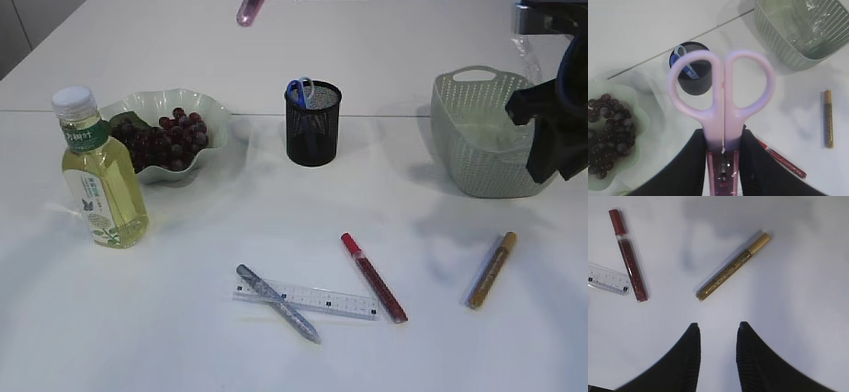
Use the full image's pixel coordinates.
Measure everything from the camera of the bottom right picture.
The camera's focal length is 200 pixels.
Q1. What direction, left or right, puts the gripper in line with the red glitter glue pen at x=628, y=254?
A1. Left.

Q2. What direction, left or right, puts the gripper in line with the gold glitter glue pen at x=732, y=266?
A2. Right.

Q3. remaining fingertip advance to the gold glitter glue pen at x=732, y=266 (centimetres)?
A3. 16.2 cm.

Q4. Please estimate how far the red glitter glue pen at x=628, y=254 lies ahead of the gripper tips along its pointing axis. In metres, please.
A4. 0.179 m.

